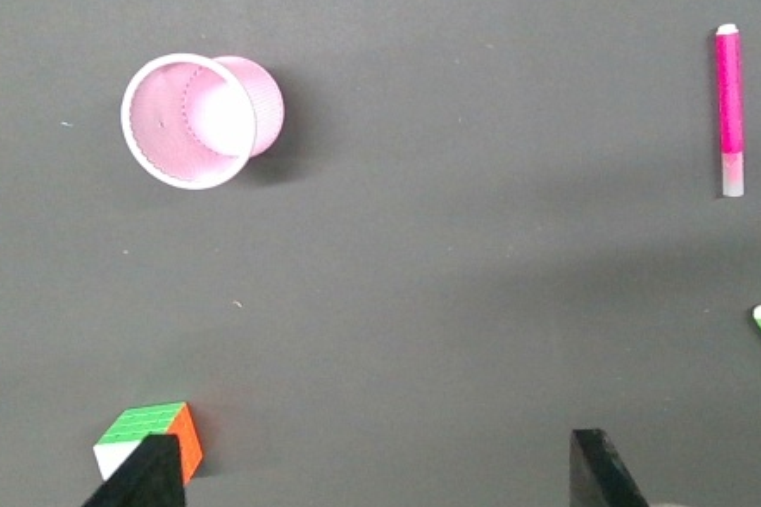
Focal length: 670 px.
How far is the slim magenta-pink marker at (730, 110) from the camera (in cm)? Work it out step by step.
True size ≈ 13.2 cm
Edge pixels: (727, 24), (734, 195)
Size in the image = √((734 − 727)² + (195 − 24)²) = 171 px
Depth = focal length × true size / size in the image = 670 × 13.2 / 171 = 51.7 cm
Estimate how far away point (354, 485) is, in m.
0.624
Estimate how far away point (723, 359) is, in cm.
57.2
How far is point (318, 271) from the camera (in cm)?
56.8
